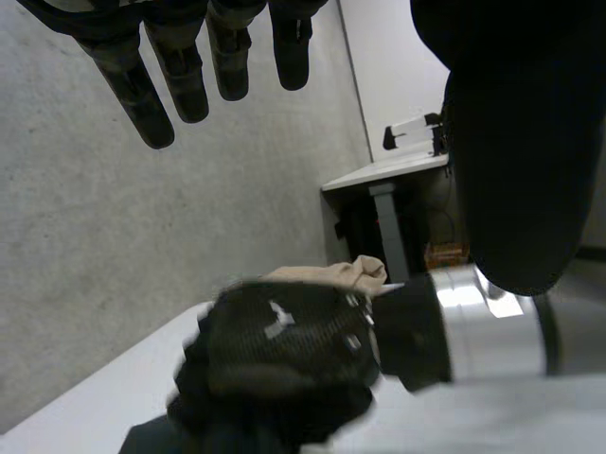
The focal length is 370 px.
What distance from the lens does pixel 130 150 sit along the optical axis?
2.706ft

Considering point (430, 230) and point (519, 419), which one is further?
point (430, 230)

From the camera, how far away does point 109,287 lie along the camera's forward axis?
2.405 feet

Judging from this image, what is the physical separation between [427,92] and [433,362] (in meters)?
2.53

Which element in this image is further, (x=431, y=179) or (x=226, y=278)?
(x=431, y=179)

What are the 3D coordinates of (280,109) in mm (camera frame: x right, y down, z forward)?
(-96, -501, 1534)

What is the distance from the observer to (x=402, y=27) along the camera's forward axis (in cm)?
238.2

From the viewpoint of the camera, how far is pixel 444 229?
7.629ft

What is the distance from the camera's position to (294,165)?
5.159 ft

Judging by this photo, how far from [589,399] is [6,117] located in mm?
872

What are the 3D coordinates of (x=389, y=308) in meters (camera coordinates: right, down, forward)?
(0.048, 0.044, 0.206)

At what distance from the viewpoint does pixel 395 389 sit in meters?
0.42

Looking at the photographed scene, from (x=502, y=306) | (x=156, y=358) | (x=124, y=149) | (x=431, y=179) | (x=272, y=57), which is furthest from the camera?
(x=431, y=179)

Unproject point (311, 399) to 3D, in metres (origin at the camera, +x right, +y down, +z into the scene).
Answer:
(0.004, 0.087, 0.190)

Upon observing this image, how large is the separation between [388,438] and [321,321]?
226 mm

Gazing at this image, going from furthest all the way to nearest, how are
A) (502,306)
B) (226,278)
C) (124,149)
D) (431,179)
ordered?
(431,179) > (226,278) > (124,149) > (502,306)

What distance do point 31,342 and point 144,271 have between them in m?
0.25

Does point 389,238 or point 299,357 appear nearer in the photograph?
point 299,357

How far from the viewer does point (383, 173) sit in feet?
5.54

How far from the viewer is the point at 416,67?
2.40 meters

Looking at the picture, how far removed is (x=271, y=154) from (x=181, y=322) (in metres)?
0.78

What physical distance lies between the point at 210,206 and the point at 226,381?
89.6 cm

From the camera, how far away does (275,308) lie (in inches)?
8.26
